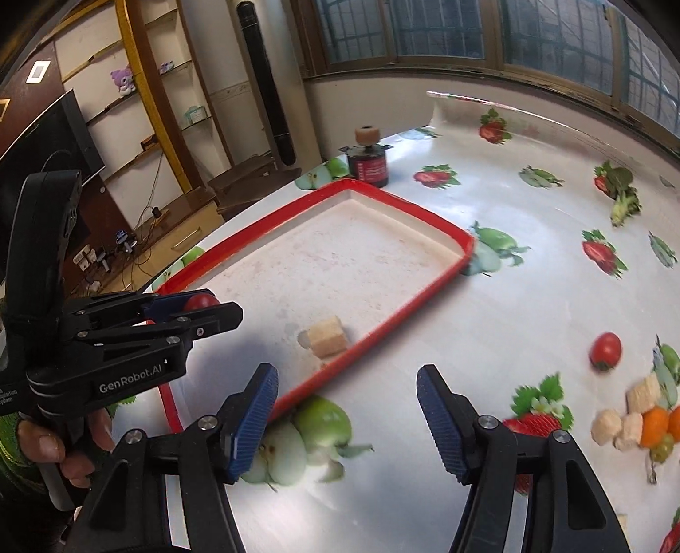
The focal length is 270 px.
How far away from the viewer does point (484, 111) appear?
0.446m

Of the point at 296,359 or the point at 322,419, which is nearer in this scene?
the point at 322,419

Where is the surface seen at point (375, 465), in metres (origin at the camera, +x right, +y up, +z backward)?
(0.022, -0.120, -0.143)

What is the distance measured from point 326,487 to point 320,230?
0.266 metres

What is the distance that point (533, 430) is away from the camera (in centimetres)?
13.1

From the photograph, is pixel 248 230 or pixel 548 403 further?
pixel 248 230

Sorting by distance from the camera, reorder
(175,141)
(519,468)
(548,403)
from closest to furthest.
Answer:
(519,468), (548,403), (175,141)

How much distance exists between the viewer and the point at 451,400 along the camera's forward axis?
8.3 cm

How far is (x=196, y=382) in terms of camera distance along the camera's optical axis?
20.5 cm

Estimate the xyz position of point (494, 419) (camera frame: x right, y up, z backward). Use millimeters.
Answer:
(50, -45, -69)

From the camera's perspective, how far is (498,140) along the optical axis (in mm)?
447

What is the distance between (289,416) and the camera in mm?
177

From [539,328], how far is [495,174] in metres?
0.294

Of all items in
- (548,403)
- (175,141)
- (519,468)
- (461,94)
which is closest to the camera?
(519,468)

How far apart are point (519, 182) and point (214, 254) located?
0.448m

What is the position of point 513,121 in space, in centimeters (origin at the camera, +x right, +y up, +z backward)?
(35.3, 33.0, -41.2)

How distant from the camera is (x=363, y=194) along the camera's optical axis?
0.341m

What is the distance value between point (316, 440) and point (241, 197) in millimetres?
1168

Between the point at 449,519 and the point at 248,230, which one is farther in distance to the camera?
the point at 248,230

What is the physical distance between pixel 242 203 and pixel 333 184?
0.869 meters

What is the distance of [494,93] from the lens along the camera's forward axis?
0.937m

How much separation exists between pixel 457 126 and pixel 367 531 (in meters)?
0.679

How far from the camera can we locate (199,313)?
145mm
